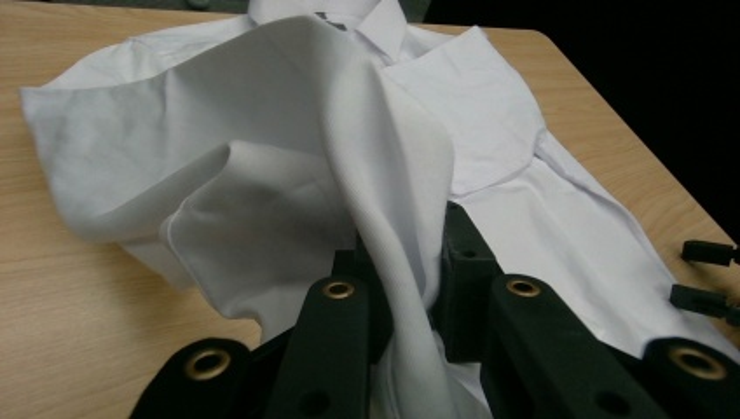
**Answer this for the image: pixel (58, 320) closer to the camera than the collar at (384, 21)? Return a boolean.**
True

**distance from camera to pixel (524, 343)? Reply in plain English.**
Along the camera's viewing axis, pixel (524, 343) is 6.1 centimetres out.

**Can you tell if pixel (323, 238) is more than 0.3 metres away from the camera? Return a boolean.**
False

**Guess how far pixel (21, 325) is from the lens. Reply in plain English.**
Pixel (21, 325) appears at a camera distance of 20.2 centimetres.

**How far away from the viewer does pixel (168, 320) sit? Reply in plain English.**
The camera sees pixel (168, 320) at a depth of 22.5 centimetres.

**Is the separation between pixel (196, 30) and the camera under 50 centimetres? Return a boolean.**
True

